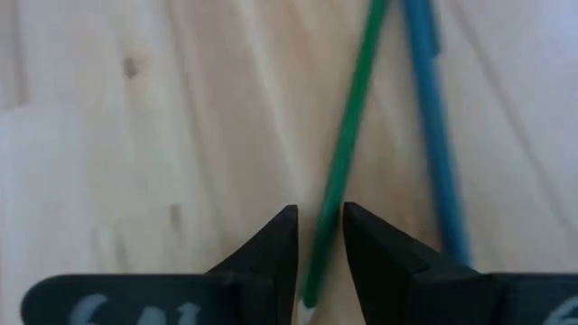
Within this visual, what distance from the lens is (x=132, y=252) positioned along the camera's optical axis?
11.7 cm

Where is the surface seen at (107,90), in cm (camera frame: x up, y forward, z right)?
(3.4, 13.3, -8.5)

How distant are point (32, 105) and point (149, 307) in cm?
15.2

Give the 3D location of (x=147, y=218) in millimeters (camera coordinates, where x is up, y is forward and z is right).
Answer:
(-21, 119, -59)

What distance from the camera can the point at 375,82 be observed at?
0.392 ft

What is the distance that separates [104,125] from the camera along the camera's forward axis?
13.0 centimetres

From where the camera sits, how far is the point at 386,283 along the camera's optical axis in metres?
0.067

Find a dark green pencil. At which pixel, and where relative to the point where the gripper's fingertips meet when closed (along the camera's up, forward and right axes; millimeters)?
(348, 154), offset (23, 4, 12)

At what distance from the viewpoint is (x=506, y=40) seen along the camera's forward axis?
0.383 ft

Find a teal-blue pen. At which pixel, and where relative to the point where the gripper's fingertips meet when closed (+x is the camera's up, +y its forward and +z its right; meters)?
(433,117), offset (0.038, 0.003, 0.045)

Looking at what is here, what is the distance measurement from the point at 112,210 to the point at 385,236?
10.9cm

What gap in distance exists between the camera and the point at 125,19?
14.0 cm

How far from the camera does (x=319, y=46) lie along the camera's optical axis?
0.412ft

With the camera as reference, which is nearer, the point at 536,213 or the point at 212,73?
the point at 536,213

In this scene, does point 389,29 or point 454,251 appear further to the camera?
point 389,29

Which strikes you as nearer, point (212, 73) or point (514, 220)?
point (514, 220)

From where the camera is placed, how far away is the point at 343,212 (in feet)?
0.340

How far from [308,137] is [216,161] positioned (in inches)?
1.53

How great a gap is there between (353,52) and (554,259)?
0.345 ft
